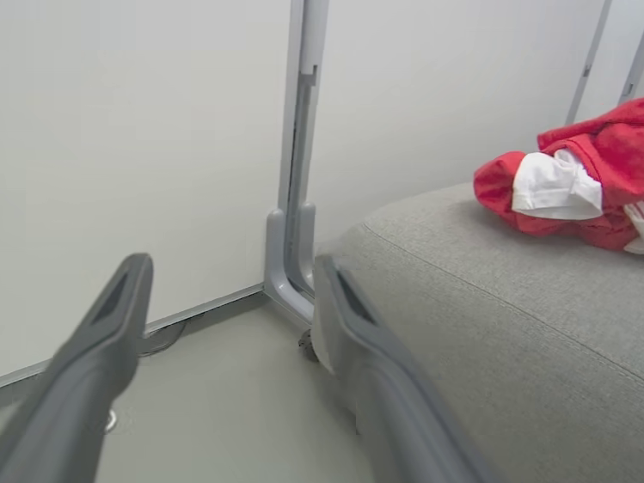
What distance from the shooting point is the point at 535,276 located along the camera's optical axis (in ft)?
1.490

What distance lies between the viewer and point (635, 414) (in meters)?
0.358

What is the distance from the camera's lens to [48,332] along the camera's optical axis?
0.601 m

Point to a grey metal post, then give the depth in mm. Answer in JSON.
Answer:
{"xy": [292, 155], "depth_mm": 809}

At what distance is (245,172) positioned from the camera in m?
0.740

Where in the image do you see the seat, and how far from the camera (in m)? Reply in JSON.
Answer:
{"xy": [555, 352], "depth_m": 0.402}

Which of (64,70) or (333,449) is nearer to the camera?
(64,70)

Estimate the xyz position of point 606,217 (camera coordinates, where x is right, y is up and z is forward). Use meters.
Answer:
(0.285, 0.024, 0.476)

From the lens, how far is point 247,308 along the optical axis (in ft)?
3.050

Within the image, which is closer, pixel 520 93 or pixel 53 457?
pixel 53 457

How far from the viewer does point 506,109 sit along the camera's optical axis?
4.070 feet

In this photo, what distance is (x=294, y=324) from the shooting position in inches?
35.50

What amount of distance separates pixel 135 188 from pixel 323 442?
0.489m

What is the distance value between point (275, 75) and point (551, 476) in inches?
24.89

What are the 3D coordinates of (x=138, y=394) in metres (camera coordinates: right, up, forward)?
(-0.312, -0.265, 0.682)

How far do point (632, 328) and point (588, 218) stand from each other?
0.121 metres

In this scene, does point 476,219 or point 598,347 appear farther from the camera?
point 476,219

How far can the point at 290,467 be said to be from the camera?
0.619 m

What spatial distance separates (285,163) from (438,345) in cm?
45.4
